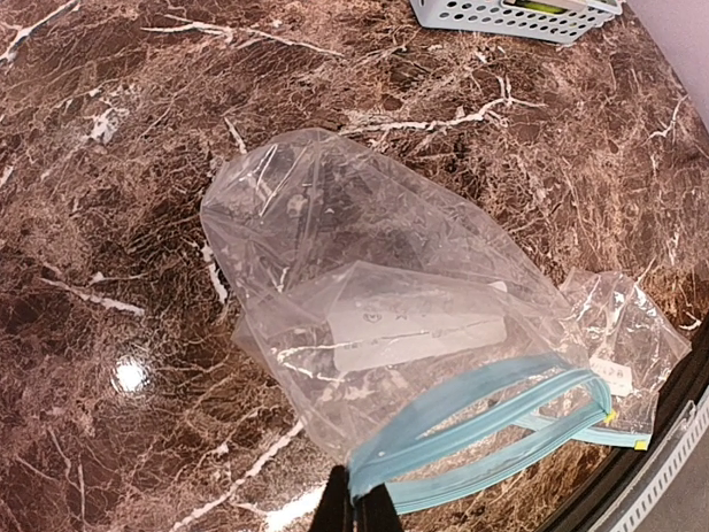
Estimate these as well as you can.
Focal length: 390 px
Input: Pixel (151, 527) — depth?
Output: 204 mm.
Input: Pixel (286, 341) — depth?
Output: 241 mm.
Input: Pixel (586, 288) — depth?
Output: 295 mm.
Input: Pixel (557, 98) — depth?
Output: 329 mm.
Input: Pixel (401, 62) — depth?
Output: 294 mm.
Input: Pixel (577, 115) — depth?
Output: 332 mm.
